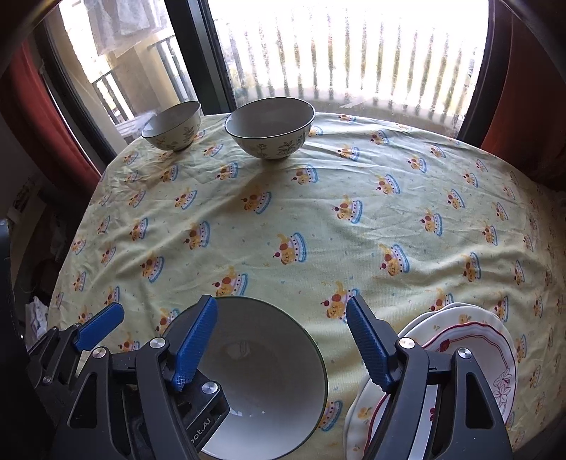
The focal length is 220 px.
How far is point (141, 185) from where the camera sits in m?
0.332

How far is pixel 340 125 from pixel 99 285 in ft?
1.584

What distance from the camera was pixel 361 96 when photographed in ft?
1.555

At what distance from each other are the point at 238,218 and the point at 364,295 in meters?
0.171

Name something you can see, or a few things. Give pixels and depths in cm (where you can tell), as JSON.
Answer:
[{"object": "worktop", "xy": [318, 219], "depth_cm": 25.1}, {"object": "plain white bowl", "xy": [269, 375]}, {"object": "stacked plates", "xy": [471, 347]}]

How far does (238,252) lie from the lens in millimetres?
242

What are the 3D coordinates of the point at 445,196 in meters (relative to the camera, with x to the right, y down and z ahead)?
(0.241, -0.068, 0.248)

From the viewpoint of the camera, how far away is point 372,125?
0.333 meters

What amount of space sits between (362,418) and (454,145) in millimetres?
465

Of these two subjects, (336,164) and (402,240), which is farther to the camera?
(336,164)

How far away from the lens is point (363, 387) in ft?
0.426

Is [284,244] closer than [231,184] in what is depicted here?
Yes

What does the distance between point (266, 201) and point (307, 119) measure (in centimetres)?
13.0

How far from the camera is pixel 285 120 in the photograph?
296mm

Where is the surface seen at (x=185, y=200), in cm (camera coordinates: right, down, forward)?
(-14.2, -6.2, 29.6)

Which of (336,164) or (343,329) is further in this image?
(336,164)

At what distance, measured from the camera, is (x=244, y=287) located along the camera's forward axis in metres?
0.222

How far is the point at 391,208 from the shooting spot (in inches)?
9.73
